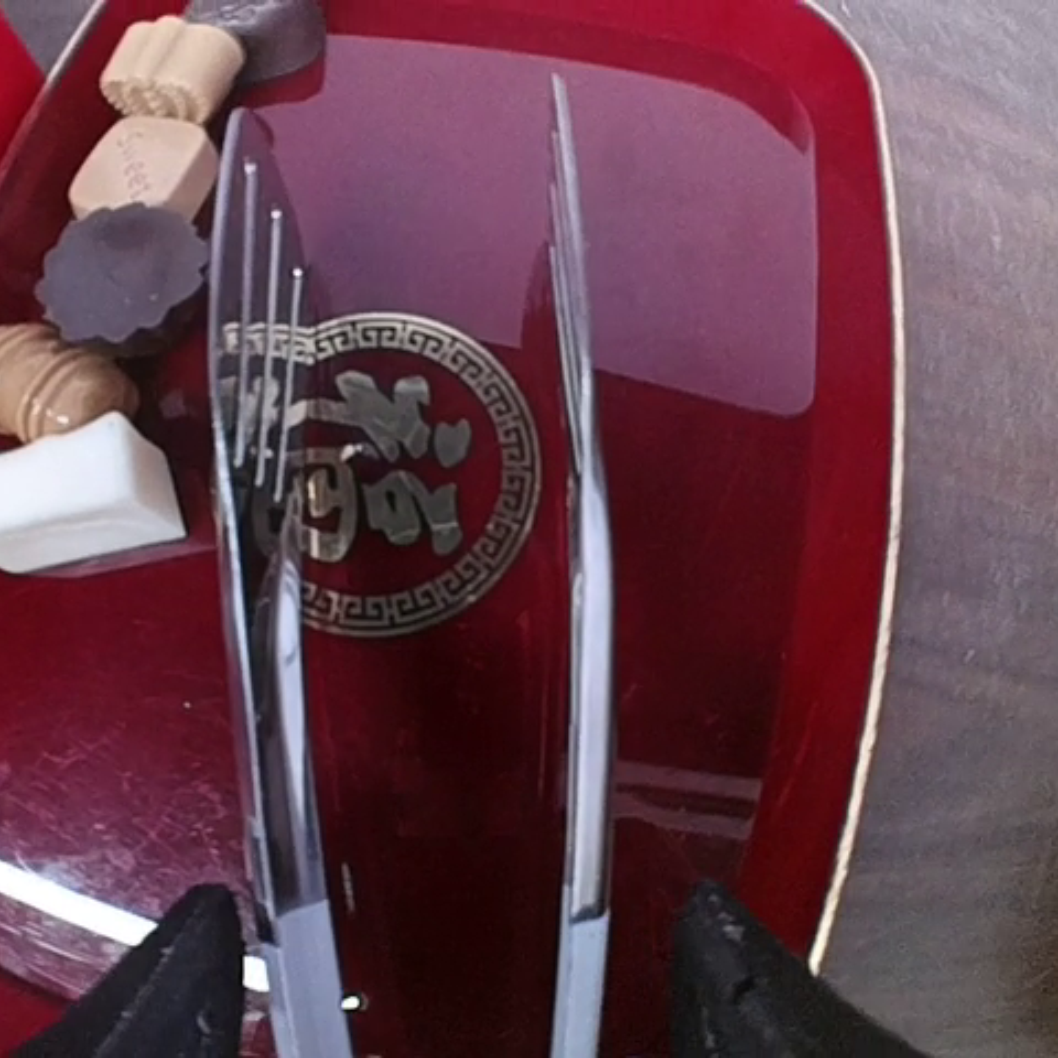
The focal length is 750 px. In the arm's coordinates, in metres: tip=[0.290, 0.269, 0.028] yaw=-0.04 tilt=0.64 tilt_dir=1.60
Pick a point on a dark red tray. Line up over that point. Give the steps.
Dark red tray: pixel (31, 772)
Spot straight below the gripper: (460, 892)
Gap right in the picture ≈ -0.075 m
Gap up in the picture ≈ 0.016 m
Picture right, in the arm's axes = (cos(yaw), sin(yaw)) = (cos(-0.04), sin(-0.04)) = (0.999, -0.040)
Picture up, in the arm's axes = (-sin(yaw), cos(yaw)) = (0.040, 0.999)
Move = gap right × picture right + gap up × picture up = -0.075 × (0.999, -0.040) + 0.016 × (0.040, 0.999) = (-0.074, 0.019) m
Target = tip + move = (0.290, 0.269) + (-0.074, 0.019) = (0.216, 0.288) m
Length of the move = √((-0.074)² + 0.019²) = 0.076 m
Lined up already (within 0.02 m)? 0.076 ≥ 0.02, so no
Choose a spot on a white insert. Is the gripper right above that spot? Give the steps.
White insert: pixel (82, 494)
Spot straight below the gripper: (460, 892)
Gap right in the picture ≈ -0.052 m
Gap up in the picture ≈ 0.061 m
Picture right, in the arm's axes = (cos(yaw), sin(yaw)) = (cos(-0.04), sin(-0.04)) = (0.999, -0.040)
Picture up, in the arm's axes = (-sin(yaw), cos(yaw)) = (0.040, 0.999)
Move = gap right × picture right + gap up × picture up = -0.052 × (0.999, -0.040) + 0.061 × (0.040, 0.999) = (-0.050, 0.063) m
Target = tip + move = (0.290, 0.269) + (-0.050, 0.063) = (0.240, 0.332) m
Length of the move = √((-0.050)² + 0.063²) = 0.080 m
Lined up (within 0.02 m)? 0.080 ≥ 0.02, so no
